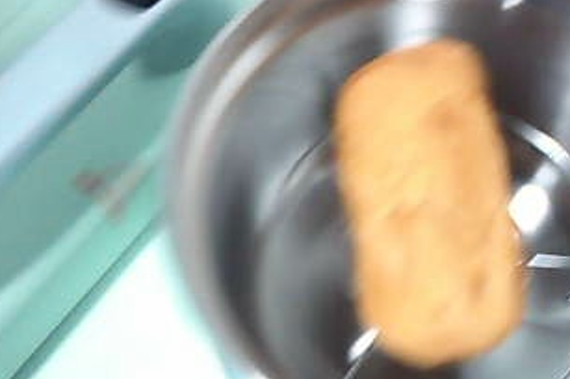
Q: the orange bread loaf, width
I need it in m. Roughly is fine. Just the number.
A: 0.04
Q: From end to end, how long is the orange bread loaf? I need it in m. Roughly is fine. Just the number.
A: 0.09
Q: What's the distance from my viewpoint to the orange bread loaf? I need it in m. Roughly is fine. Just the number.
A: 0.22
